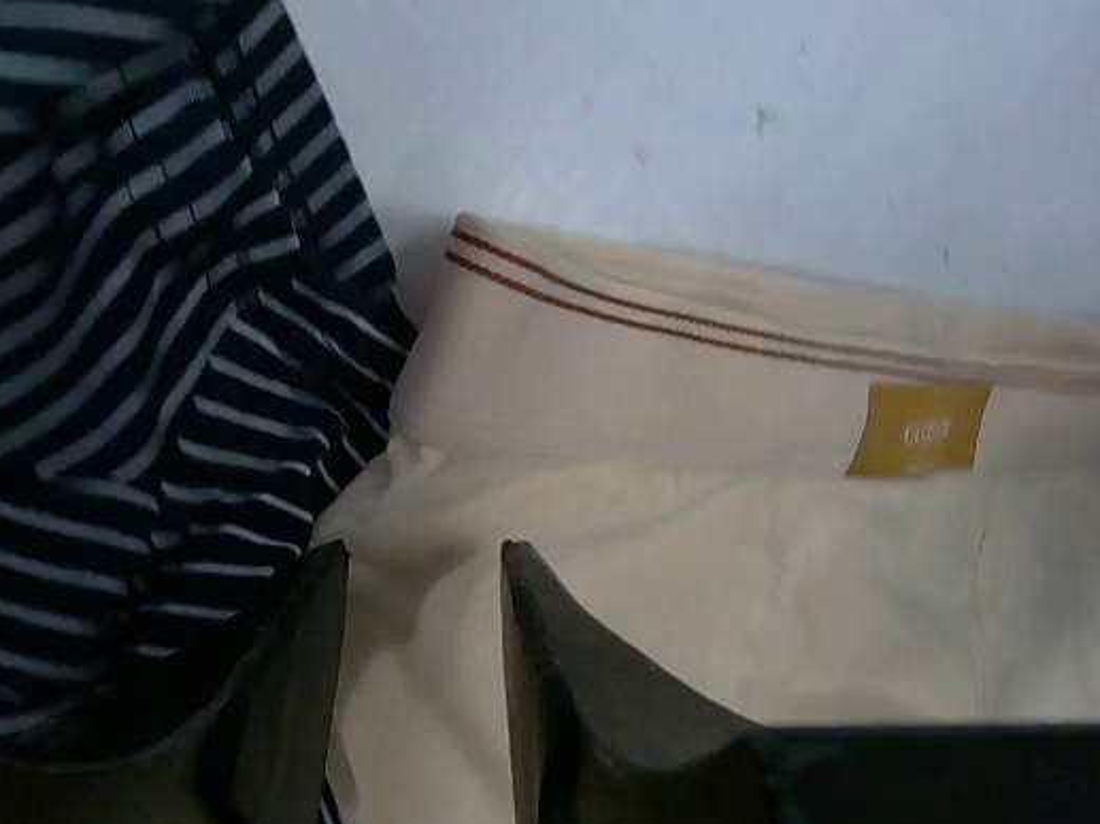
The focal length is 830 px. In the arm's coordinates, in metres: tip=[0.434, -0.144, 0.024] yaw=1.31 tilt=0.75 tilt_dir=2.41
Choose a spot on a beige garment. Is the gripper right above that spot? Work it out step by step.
Beige garment: at (677, 420)
Going straight down, the gripper lands at: (406, 535)
Offset right in the picture: about 0.060 m
Offset up in the picture: about 0.018 m
Picture right, in the arm's axes = (cos(yaw), sin(yaw)) = (cos(1.31), sin(1.31)) = (0.258, 0.966)
Picture up, in the arm's axes = (-sin(yaw), cos(yaw)) = (-0.966, 0.258)
Move = offset right * picture right + offset up * picture up = 0.060 * (0.258, 0.966) + 0.018 * (-0.966, 0.258) = (-0.002, 0.063) m
New position = tip + move = (0.434, -0.144) + (-0.002, 0.063) = (0.432, -0.081) m
Length of the move = sqrt((-0.002)^2 + 0.063^2) = 0.063 m
Lined up (within 0.02 m)? 0.063 >= 0.02, so no
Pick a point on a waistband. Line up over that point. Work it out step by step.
Waistband: at (564, 345)
Going straight down, the gripper lands at: (406, 535)
Offset right in the picture: about 0.031 m
Offset up in the picture: about 0.035 m
Picture right, in the arm's axes = (cos(yaw), sin(yaw)) = (cos(1.31), sin(1.31)) = (0.258, 0.966)
Picture up, in the arm's axes = (-sin(yaw), cos(yaw)) = (-0.966, 0.258)
Move = offset right * picture right + offset up * picture up = 0.031 * (0.258, 0.966) + 0.035 * (-0.966, 0.258) = (-0.026, 0.039) m
New position = tip + move = (0.434, -0.144) + (-0.026, 0.039) = (0.408, -0.105) m
Length of the move = sqrt((-0.026)^2 + 0.039^2) = 0.047 m
Lined up before the move (within 0.02 m)? 0.047 >= 0.02, so no
